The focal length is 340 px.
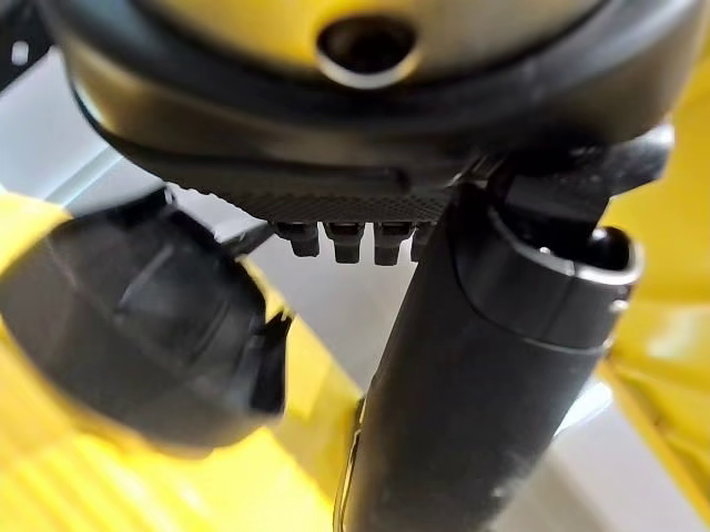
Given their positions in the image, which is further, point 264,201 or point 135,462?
point 135,462

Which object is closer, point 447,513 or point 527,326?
point 527,326

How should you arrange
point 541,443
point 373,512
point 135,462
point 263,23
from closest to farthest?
1. point 263,23
2. point 541,443
3. point 373,512
4. point 135,462

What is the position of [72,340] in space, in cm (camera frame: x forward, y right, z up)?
(13.2, -11.7, -2.3)

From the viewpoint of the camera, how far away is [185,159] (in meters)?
0.057

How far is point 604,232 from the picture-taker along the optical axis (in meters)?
0.057

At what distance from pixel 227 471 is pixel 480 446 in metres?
0.144

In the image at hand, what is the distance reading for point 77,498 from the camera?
13.2 centimetres

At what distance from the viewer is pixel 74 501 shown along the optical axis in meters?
0.132

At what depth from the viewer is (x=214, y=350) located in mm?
142

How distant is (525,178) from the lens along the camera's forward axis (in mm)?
52

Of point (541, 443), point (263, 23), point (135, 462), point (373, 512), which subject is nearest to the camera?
point (263, 23)

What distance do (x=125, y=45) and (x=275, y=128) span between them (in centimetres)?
1.9

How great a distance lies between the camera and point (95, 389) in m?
0.135

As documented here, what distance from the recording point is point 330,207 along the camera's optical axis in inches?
3.05

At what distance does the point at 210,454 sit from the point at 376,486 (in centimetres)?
11.0

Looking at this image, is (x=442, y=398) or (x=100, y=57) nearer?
(x=100, y=57)

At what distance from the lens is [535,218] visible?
5.5 centimetres

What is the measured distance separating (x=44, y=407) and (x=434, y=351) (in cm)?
16.4

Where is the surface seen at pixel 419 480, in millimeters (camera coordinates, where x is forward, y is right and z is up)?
(78, 11, -46)

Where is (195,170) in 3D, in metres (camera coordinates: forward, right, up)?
(0.058, -0.030, 0.019)

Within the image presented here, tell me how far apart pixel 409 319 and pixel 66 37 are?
0.221 feet
